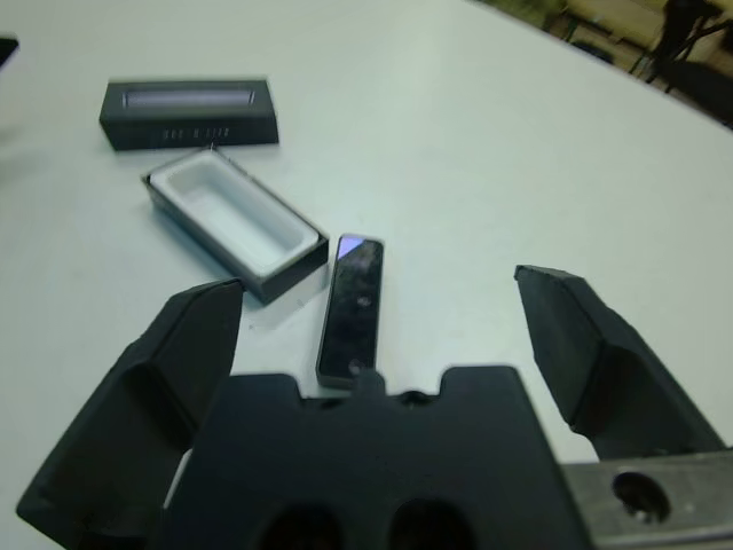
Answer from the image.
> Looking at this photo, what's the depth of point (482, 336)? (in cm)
19.7 centimetres
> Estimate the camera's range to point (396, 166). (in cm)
27.3 centimetres
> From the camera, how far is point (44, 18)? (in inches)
13.0 inches
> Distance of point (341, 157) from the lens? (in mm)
269 millimetres
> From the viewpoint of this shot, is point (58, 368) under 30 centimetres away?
Yep
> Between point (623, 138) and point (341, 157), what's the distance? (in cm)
30.8 centimetres
